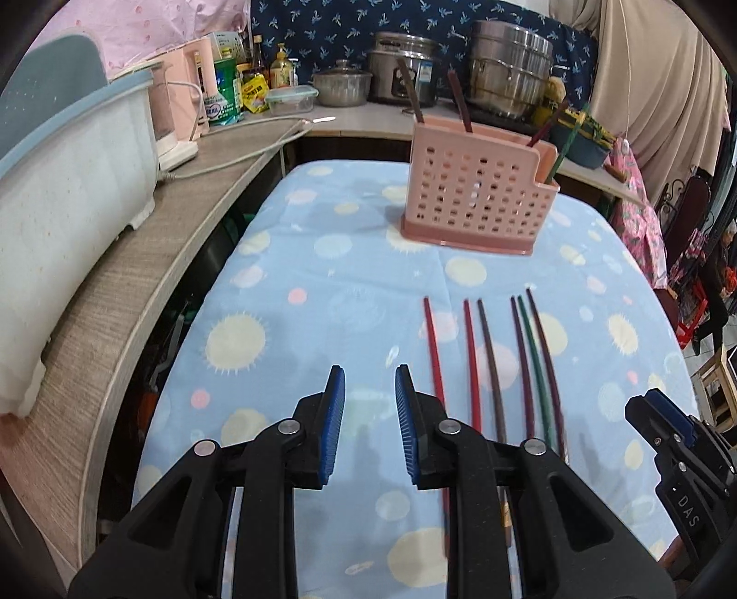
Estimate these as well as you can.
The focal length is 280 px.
**How far away from the viewer does the pink appliance at (180, 111) sit? (in cm)**
40.2 centimetres

**From the camera's point of view, how much farther is point (574, 192) than point (284, 122)? (in cm)**
18.2 centimetres

**Any idea how far the pink perforated holder at (479, 203) is from the pink appliance at (180, 111)? (in cm)**
61.4 centimetres

**does the camera sit more than 15 centimetres from the pink perforated holder at (479, 203)
Write 1 for yes and 0 for no.**
1

**Which one is farther, camera-wise: the wooden counter at (138, 286) or point (561, 357)?**
point (561, 357)

**Estimate the camera's range to point (563, 183). (in cm)**
67.6 centimetres

**How far apart, point to point, are point (245, 149) and the wooden counter at (138, 286)? (in cm)**
31.6 centimetres

